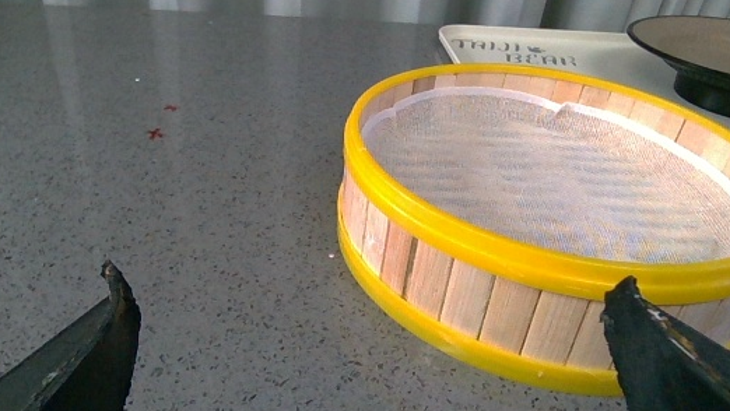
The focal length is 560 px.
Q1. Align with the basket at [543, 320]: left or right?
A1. Right

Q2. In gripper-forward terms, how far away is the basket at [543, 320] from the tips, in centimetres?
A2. 8.5 centimetres

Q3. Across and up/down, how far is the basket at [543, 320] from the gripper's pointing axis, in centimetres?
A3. Right: 8.0 centimetres, then down: 8.3 centimetres

